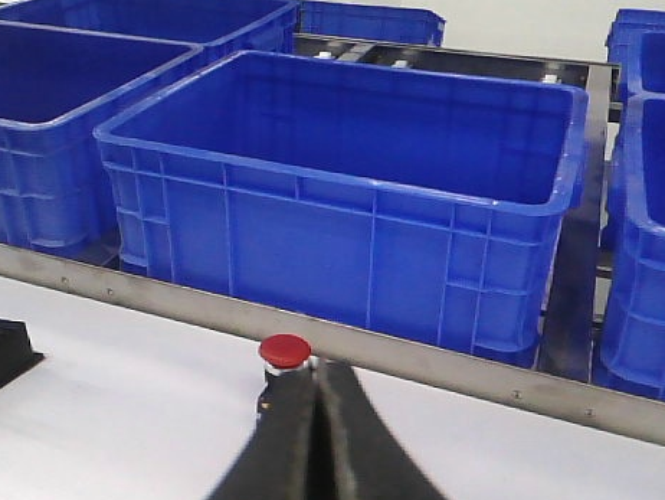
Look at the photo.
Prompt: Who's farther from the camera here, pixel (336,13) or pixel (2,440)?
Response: pixel (336,13)

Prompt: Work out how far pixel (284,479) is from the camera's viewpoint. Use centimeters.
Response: 8.1

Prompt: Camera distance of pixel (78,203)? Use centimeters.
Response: 73.6

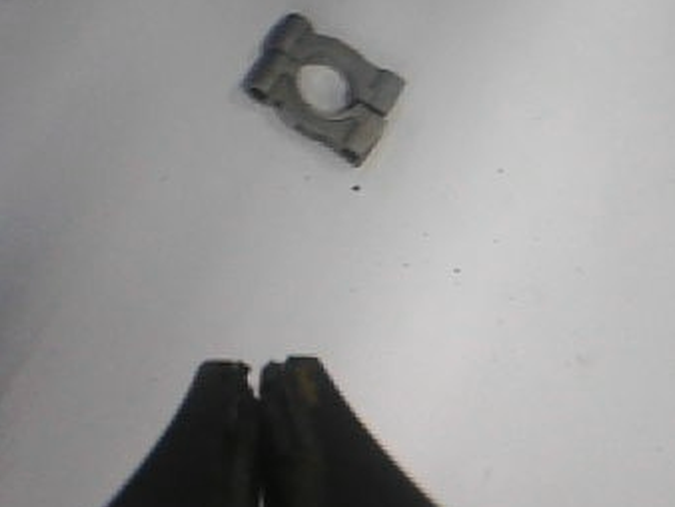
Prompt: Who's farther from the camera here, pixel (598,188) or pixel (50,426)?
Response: pixel (598,188)

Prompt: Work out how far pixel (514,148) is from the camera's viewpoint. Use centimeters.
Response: 39.7

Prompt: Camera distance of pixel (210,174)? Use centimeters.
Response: 35.6

